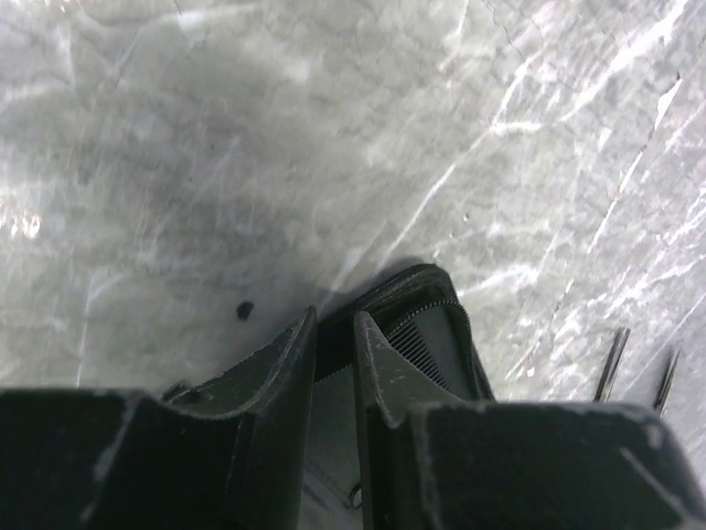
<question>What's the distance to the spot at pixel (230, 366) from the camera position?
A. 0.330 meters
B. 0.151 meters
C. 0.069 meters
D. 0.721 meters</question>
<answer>B.</answer>
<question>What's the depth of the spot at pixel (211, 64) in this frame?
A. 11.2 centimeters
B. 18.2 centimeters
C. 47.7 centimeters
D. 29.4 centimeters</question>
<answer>A.</answer>
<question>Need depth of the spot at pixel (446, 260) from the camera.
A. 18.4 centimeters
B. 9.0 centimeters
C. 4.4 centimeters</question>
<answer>A.</answer>
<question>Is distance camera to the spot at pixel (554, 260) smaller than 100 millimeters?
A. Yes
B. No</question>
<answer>B.</answer>
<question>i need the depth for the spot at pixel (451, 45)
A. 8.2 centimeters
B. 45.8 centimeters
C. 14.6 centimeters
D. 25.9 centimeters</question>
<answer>C.</answer>
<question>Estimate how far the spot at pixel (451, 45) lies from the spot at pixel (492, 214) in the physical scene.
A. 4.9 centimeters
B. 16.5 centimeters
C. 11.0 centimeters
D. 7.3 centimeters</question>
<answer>D.</answer>
